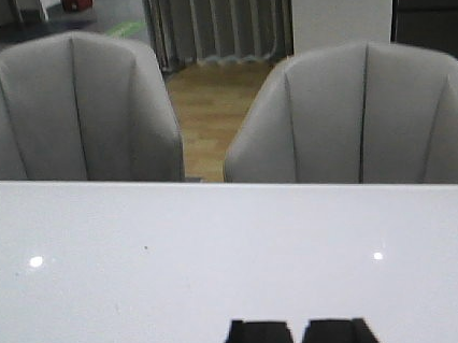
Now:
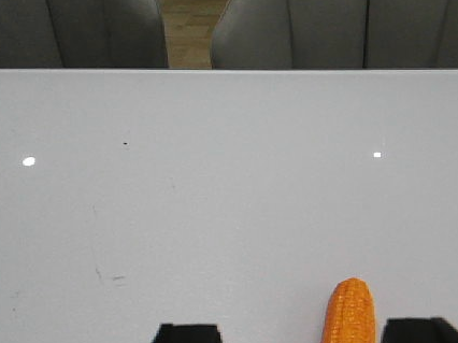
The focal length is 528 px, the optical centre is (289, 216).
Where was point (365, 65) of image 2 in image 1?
[361, 179]
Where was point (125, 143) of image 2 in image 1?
[144, 247]
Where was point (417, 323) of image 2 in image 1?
on the gripper
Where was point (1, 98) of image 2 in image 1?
[36, 208]
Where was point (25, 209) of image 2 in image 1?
[54, 307]
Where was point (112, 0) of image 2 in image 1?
[138, 123]
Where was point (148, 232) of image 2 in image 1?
[165, 329]
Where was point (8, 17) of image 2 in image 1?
[43, 136]
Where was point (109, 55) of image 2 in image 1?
[131, 169]
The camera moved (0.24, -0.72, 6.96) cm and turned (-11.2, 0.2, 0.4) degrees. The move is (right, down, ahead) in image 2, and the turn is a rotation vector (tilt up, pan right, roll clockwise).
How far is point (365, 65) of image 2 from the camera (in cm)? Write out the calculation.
Same point in image 1: (361, 179)
Lens distortion: small
With the camera's turn undone = (361, 179) rotated by (11.2, -0.2, -0.4) degrees = (361, 72)
Shift in y = 72 - 65 = 7 px, too small to triangulate
Depth by eye ≈ 92.9 cm
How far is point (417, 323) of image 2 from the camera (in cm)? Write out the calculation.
Same point in image 1: it moves with the camera, so can't triangulate
Depth by eye ≈ 11.1 cm
